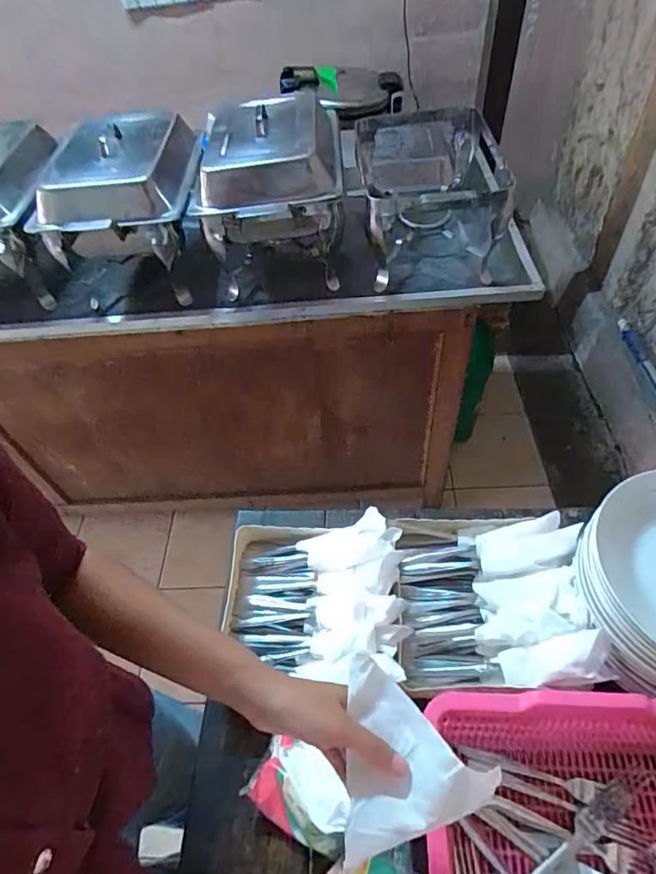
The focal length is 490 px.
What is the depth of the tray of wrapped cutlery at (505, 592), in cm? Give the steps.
Edges: (400, 646), (607, 645)
Actual size ≈ 25.2 cm
Size in pixels = sqrt((607 - 400)^2 + (646 - 645)^2) = 207 px
Depth = focal length * actual size / size in pixels = 490 * 25.2 / 207 = 59.7 cm
